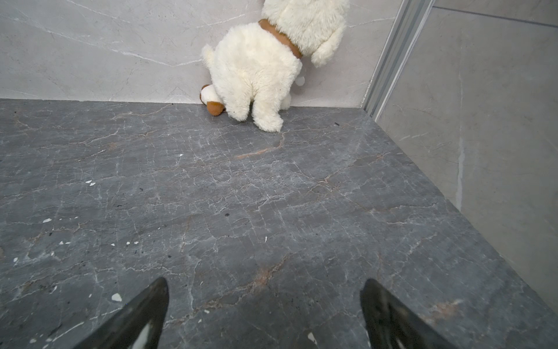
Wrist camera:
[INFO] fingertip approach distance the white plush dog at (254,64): 0.27 meters
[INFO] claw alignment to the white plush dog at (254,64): left 0.02 meters; up 0.09 meters
